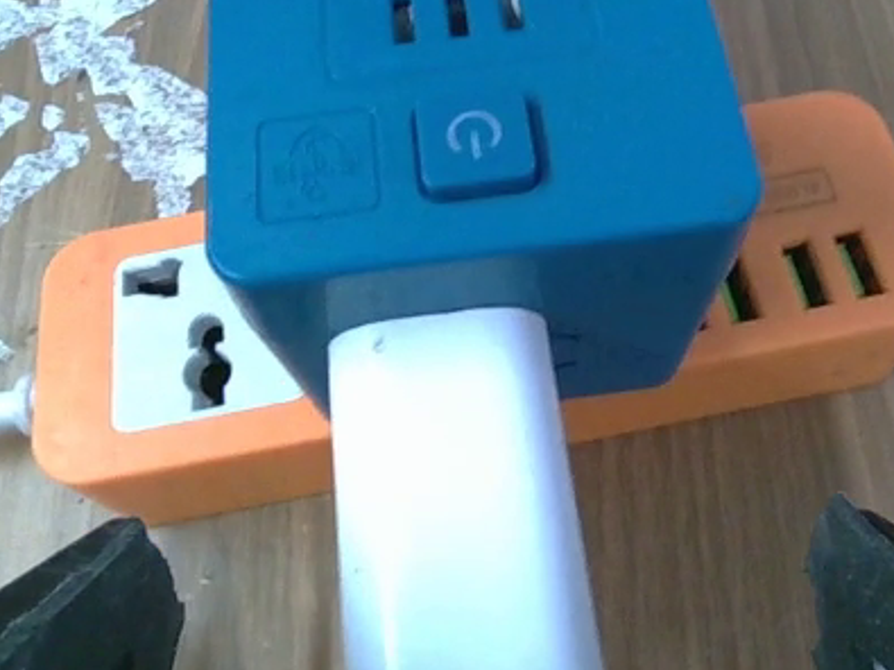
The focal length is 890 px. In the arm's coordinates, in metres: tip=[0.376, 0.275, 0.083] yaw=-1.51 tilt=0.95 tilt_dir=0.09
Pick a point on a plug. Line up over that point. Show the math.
Plug: at (487, 179)
Spot straight below the gripper: (492, 565)
Offset right in the picture ≈ 0.001 m
Offset up in the picture ≈ 0.034 m
Picture right, in the arm's axes = (cos(yaw), sin(yaw)) = (cos(-1.51), sin(-1.51)) = (0.061, -0.998)
Picture up, in the arm's axes = (-sin(yaw), cos(yaw)) = (0.998, 0.061)
Move = offset right × picture right + offset up × picture up = 0.001 × (0.061, -0.998) + 0.034 × (0.998, 0.061) = (0.034, 0.001) m
Target = tip + move = (0.376, 0.275) + (0.034, 0.001) = (0.410, 0.276) m
Distance to move = √(0.034² + 0.001²) = 0.034 m
Lined up to begin with (within 0.02 m)? 0.034 ≥ 0.02, so no
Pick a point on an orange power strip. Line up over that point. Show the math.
Orange power strip: at (838, 281)
Spot straight below the gripper: (492, 565)
Offset right in the picture ≈ 0.058 m
Offset up in the picture ≈ 0.052 m
Picture right, in the arm's axes = (cos(yaw), sin(yaw)) = (cos(-1.51), sin(-1.51)) = (0.061, -0.998)
Picture up, in the arm's axes = (-sin(yaw), cos(yaw)) = (0.998, 0.061)
Move = offset right × picture right + offset up × picture up = 0.058 × (0.061, -0.998) + 0.052 × (0.998, 0.061) = (0.055, -0.055) m
Target = tip + move = (0.376, 0.275) + (0.055, -0.055) = (0.431, 0.220) m
Distance to move = √(0.055² + (-0.055)²) = 0.078 m
Lined up to begin with (within 0.02 m)? 0.078 ≥ 0.02, so no
